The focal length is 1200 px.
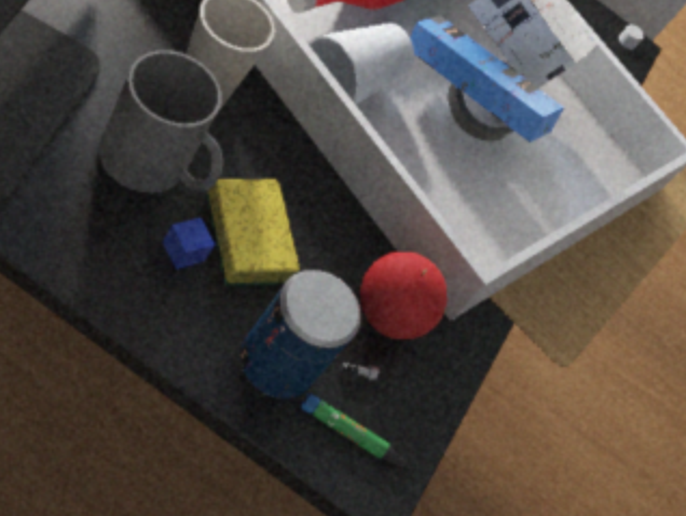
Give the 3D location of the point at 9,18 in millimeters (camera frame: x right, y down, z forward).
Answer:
(-300, -216, 1088)

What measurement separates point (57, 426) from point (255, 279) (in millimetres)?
760

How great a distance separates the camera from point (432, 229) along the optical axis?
46.70 inches

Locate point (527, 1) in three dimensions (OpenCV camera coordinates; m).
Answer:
(0.206, -0.287, 1.319)

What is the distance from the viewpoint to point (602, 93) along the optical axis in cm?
145.6

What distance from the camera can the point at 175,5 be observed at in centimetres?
129.4

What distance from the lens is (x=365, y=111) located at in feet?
4.326

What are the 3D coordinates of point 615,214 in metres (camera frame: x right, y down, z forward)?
(0.315, -0.050, 1.372)

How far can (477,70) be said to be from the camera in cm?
129.1

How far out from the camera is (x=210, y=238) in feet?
3.669

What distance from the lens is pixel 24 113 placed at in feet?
3.716

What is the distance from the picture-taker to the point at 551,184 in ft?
4.519

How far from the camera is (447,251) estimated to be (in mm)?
1182
